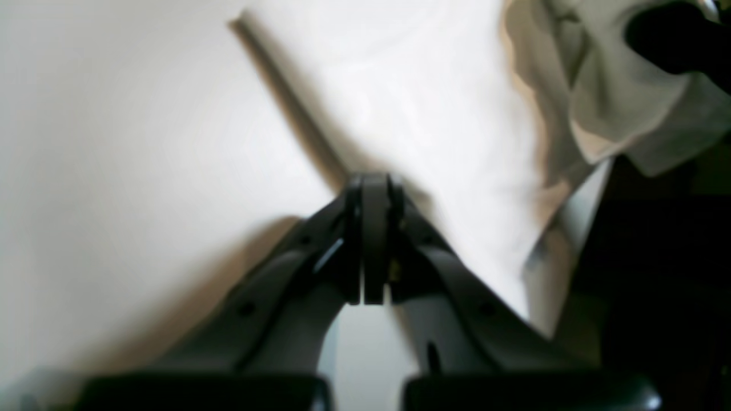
From where the picture was taken, the pale beige table at (113, 142) is about 0.100 m away.
From where the picture was taken, the surface at (321, 261) is about 0.080 m away.
From where the picture was taken, the surface at (185, 136) is about 0.111 m away.
From where the picture was taken, the surface at (207, 186) is about 0.113 m away.
From where the picture was taken, the surface at (176, 295) is about 0.105 m away.
From where the picture was taken, the surface at (462, 310) is about 0.063 m away.
The z-distance from the camera to the surface at (48, 257) is 0.088 m.
